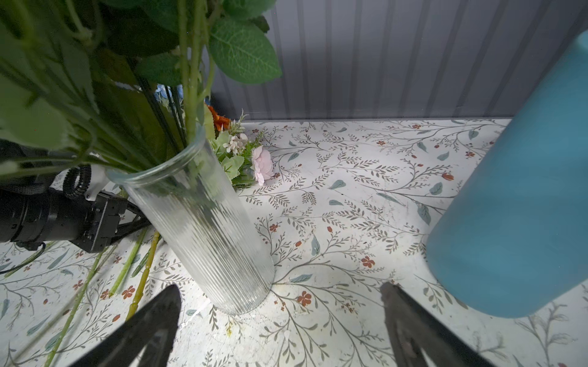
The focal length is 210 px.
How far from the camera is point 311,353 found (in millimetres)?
207

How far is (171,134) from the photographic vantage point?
141 millimetres

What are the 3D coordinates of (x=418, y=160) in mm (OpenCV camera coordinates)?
(240, -33, 370)

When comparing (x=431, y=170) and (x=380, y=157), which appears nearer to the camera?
(x=431, y=170)

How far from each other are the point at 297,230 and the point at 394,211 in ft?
0.482

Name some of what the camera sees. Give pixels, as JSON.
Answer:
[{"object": "clear ribbed glass vase", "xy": [207, 229]}]

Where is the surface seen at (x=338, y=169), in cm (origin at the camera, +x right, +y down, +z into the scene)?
(10.1, -2.0, 38.8)

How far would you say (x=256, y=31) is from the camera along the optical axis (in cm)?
10.6

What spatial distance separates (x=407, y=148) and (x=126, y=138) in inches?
17.09

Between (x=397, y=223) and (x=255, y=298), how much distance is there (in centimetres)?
21.4

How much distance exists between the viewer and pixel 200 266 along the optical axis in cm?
18.3

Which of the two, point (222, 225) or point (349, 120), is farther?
point (349, 120)

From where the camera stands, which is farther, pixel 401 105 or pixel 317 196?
pixel 401 105

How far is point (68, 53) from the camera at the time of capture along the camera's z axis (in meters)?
0.093

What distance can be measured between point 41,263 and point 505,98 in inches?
35.07

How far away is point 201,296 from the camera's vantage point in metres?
0.265

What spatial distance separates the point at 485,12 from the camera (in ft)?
1.118

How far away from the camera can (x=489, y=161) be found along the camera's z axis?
15.8 centimetres
